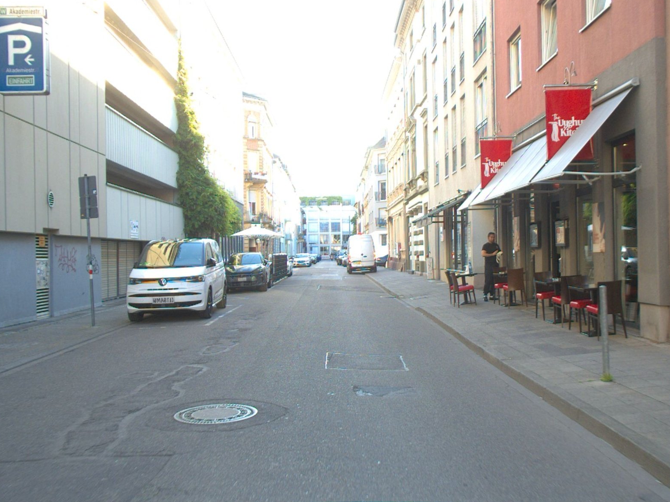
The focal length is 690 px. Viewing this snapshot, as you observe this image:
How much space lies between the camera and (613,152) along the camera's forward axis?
38.3 ft

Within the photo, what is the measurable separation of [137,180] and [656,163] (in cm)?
2248

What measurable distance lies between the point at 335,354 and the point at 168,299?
6.50 m

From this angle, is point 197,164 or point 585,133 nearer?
point 585,133

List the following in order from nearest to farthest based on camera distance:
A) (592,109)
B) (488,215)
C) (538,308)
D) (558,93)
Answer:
1. (592,109)
2. (558,93)
3. (538,308)
4. (488,215)

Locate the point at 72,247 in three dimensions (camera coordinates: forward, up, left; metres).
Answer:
(19.10, 0.10, 7.15)

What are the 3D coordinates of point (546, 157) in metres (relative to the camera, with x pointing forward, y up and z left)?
(12.76, 1.66, -3.93)

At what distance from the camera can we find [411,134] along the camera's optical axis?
39.3 meters

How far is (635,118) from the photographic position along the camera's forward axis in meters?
10.5

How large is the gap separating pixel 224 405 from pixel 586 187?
8.88 metres

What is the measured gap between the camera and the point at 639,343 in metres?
9.84

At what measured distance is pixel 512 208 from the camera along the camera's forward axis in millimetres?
19200

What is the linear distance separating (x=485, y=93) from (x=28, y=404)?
56.4ft

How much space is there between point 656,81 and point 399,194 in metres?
39.0

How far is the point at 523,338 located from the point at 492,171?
6.85 m

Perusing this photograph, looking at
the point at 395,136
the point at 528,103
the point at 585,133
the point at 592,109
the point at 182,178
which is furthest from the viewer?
the point at 395,136

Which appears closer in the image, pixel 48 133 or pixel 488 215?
pixel 48 133

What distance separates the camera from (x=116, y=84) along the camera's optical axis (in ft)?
75.9

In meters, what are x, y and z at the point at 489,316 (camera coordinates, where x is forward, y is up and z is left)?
(14.63, -1.33, -3.29)

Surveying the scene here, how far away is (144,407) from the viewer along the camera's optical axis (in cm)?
706

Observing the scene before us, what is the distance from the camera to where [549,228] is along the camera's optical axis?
50.1 feet

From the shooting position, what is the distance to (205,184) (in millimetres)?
33248
